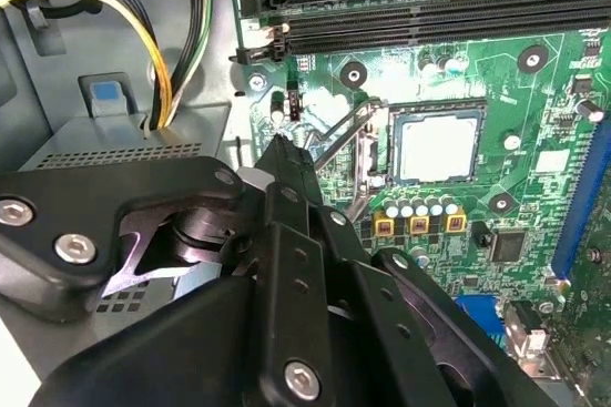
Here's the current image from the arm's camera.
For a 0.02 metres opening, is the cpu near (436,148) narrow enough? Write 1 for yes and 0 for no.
0
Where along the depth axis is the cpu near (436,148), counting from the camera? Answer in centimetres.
20.7
